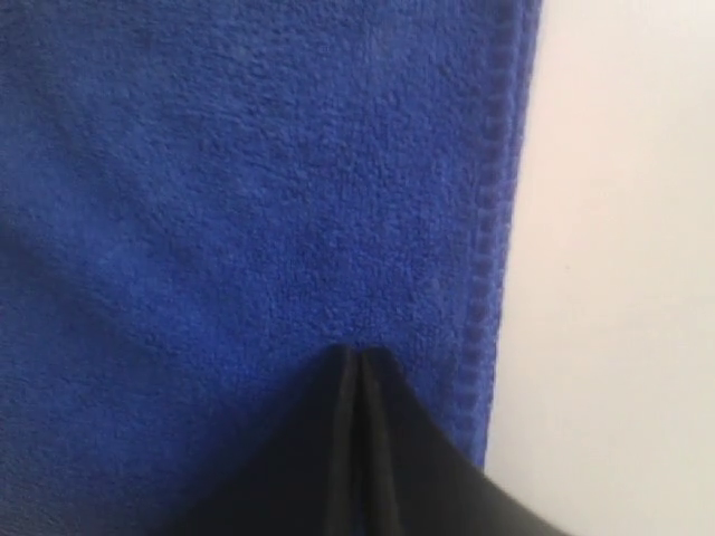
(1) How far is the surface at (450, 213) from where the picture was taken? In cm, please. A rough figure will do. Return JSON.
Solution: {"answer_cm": 12}
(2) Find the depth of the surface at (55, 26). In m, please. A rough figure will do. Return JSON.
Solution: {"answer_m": 0.12}
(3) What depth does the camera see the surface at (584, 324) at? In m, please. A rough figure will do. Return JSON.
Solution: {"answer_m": 0.13}
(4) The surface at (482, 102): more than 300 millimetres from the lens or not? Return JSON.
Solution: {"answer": false}
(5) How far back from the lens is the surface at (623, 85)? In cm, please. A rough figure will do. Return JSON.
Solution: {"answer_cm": 12}
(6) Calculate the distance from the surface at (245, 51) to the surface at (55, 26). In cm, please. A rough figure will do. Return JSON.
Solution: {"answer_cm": 4}
